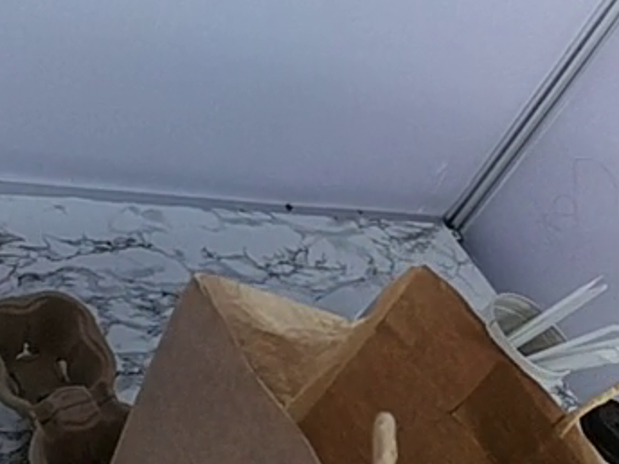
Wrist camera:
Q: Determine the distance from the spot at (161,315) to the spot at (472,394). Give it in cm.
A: About 40.2 cm
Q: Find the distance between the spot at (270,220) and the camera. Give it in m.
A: About 0.779 m
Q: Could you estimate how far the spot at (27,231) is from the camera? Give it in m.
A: About 0.572 m
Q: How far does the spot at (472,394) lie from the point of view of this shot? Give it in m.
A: About 0.235 m
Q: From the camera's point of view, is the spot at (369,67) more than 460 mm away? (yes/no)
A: Yes
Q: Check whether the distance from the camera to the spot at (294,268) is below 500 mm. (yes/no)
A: No
